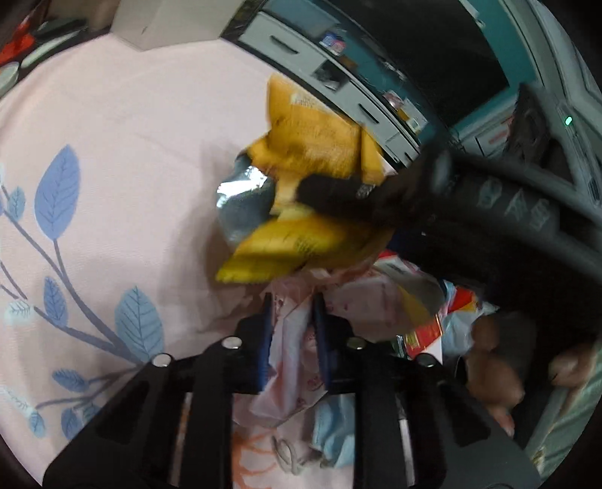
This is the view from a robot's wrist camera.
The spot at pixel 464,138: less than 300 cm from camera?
yes
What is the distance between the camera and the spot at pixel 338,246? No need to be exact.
Approximately 9 cm.
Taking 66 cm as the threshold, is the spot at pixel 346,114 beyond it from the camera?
yes
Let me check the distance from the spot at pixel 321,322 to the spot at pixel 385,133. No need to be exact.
Roughly 194 cm.
